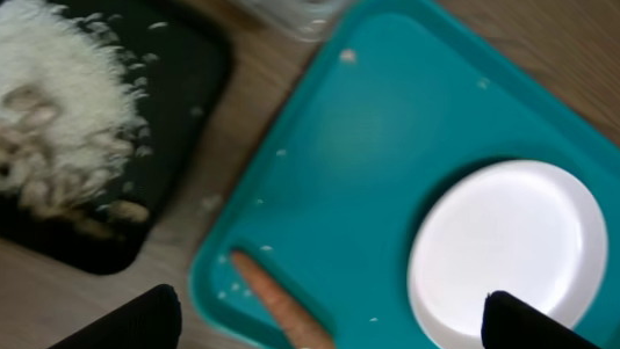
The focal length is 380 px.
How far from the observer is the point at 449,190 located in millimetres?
313

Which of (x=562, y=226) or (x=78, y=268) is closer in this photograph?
(x=78, y=268)

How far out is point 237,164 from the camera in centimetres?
29.5

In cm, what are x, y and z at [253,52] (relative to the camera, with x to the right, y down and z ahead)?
(-4.1, -9.0, 28.1)

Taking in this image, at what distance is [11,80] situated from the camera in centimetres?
26.1

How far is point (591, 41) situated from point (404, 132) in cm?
18.4

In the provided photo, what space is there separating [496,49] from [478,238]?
16.1 centimetres

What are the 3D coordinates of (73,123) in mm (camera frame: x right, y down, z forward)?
(-163, -35, 269)

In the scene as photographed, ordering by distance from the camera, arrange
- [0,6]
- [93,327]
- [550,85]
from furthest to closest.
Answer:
[550,85], [0,6], [93,327]

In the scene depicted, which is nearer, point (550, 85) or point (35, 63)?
point (35, 63)

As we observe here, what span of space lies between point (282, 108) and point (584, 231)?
290mm

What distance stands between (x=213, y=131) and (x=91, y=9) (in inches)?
4.43

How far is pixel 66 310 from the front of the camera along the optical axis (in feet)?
0.995

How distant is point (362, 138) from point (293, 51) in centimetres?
8.5

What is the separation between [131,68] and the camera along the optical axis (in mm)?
271

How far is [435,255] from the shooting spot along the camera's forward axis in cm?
31.8

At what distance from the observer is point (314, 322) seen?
308 millimetres

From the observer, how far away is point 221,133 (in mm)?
290

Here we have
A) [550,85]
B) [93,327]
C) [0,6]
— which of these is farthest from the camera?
[550,85]

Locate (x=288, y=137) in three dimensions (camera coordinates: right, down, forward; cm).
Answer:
(-1.6, -2.8, 29.1)

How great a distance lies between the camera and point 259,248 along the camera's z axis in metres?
0.306

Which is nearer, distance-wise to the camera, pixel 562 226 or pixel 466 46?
pixel 466 46

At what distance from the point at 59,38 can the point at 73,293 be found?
18.9 cm
